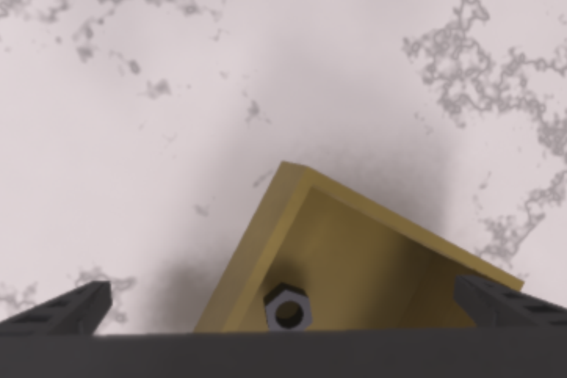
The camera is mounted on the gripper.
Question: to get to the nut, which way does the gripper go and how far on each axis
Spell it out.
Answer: Zero inches to the right, two inches down and two inches forward.

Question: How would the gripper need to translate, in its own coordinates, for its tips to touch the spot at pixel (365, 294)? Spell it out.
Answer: Two inches to the right, one inch down and two inches forward.

